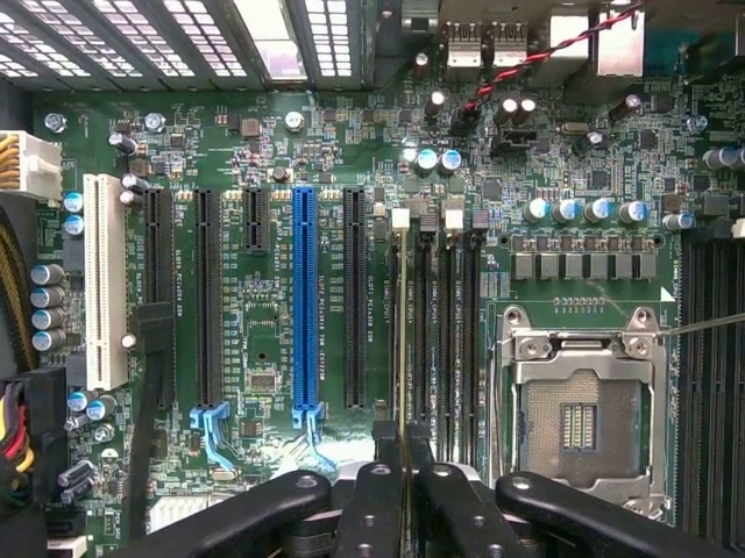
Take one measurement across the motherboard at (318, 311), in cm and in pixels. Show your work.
Real span ≈ 26.7 cm
Opposite edges: (56, 325), (679, 292)
Span in the image = sqrt((679 - 56)^2 + (325 - 292)^2) = 624 px
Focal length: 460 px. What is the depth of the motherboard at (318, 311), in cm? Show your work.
Distance from the camera = focal length * real span / span in the image = 460 * 26.7 / 624 = 19.7 cm
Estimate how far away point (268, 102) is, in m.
0.193
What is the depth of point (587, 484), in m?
0.194
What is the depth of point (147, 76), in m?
0.178
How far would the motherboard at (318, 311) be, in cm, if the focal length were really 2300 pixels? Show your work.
Distance from the camera = focal length * real span / span in the image = 2300 * 26.7 / 624 = 98.4 cm
